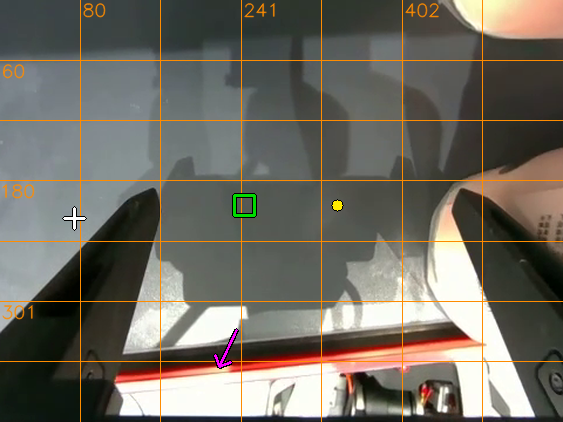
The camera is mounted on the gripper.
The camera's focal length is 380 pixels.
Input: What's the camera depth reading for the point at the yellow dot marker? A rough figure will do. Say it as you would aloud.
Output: One hundred seventy-two millimetres
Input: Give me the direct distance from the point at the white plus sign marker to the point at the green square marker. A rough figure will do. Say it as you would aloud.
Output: Seventy-three millimetres
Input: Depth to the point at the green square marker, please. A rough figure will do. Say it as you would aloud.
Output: One hundred sixty-nine millimetres
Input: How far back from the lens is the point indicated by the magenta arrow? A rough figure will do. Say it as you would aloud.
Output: One hundred sixty-three millimetres
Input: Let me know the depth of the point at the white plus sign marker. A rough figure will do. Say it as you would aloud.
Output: One hundred sixty-five millimetres
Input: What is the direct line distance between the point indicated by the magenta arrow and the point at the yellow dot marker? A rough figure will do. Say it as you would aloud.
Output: Eighty-six millimetres
